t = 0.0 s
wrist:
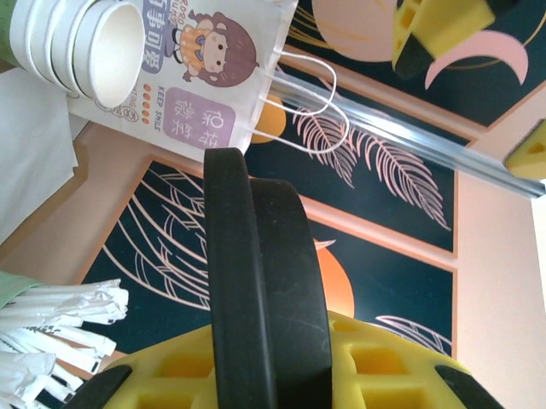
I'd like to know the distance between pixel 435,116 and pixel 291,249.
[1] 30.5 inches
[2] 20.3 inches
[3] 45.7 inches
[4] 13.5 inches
[1]
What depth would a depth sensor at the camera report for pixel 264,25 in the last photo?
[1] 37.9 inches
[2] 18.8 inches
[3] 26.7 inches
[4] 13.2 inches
[4]
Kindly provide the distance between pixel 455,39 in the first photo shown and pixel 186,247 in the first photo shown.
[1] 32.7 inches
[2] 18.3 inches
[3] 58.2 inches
[2]
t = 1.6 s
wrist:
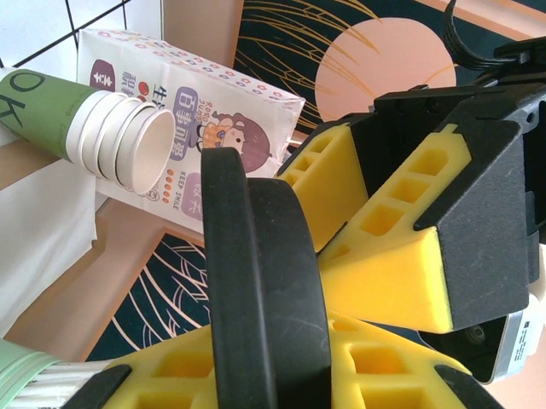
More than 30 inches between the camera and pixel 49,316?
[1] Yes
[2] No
[2]
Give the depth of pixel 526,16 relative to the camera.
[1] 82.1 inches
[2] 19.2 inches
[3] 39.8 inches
[2]
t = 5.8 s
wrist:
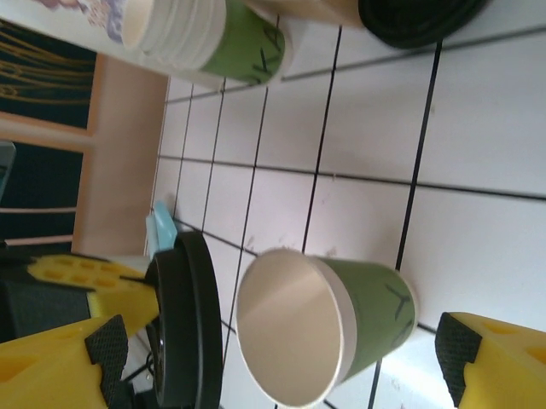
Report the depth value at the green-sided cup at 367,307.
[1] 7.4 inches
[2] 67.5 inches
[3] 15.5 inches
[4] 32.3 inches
[1]
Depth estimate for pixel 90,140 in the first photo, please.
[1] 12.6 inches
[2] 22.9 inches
[2]
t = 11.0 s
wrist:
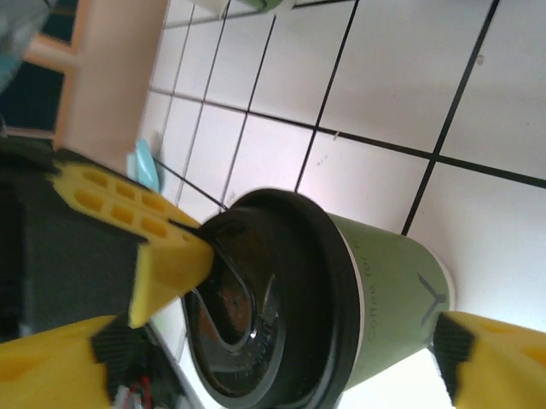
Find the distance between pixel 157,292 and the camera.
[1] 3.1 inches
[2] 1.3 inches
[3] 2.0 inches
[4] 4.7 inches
[4]
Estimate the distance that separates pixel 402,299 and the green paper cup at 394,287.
0.3 inches
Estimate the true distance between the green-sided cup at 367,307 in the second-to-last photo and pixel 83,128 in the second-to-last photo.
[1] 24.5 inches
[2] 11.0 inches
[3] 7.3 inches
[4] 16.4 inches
[1]
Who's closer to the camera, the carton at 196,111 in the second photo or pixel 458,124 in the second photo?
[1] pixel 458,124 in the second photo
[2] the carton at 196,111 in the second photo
[1]
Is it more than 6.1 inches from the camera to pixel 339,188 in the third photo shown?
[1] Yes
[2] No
[1]
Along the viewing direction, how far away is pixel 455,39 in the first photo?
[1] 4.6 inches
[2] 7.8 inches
[2]
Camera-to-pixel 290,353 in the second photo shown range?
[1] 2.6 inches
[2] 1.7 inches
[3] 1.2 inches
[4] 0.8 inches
[1]
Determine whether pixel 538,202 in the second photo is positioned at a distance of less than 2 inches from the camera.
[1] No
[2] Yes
[1]
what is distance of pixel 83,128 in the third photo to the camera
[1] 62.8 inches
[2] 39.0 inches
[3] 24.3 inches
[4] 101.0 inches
[3]
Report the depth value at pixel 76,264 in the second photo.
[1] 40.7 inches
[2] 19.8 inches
[2]
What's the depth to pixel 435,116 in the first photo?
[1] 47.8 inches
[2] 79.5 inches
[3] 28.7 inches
[3]
